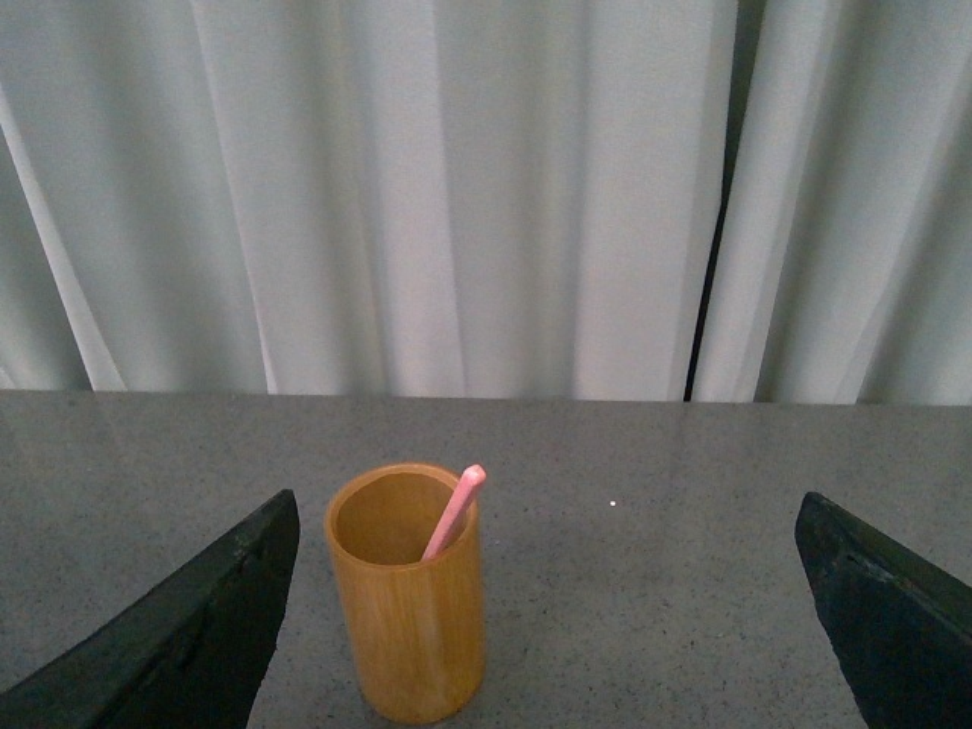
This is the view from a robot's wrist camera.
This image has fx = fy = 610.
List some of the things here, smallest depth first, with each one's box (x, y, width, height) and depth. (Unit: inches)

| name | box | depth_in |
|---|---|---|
| pink stick | [422, 465, 64, 95] | 9.1 |
| orange cup | [323, 463, 161, 261] | 11.8 |
| gray curtain | [0, 0, 972, 402] | 21.1 |

